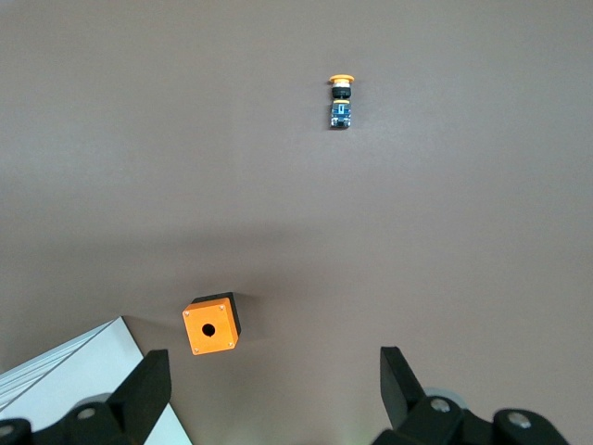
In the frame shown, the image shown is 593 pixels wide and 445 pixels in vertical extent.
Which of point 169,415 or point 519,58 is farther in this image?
point 169,415

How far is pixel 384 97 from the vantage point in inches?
22.90

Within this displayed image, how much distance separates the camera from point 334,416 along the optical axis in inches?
26.31

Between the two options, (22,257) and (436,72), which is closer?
(436,72)

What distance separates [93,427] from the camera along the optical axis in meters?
0.10

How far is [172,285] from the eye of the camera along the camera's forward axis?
2.102ft

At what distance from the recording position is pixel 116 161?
24.09 inches

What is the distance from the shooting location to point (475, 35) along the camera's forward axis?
563 mm

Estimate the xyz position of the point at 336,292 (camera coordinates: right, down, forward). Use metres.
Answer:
(0.067, 0.121, 0.633)

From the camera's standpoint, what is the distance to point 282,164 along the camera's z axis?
0.60 metres

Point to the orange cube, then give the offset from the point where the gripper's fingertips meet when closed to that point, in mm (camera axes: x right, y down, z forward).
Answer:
(211, 324), offset (-131, 105, 419)

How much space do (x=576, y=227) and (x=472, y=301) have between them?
0.699 feet

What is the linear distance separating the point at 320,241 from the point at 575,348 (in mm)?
495

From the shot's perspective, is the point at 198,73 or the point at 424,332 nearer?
the point at 198,73

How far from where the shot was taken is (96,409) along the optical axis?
0.349ft

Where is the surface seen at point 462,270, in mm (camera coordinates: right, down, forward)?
(285, 80, 619)

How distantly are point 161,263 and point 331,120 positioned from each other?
0.38m

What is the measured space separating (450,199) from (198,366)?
540 millimetres
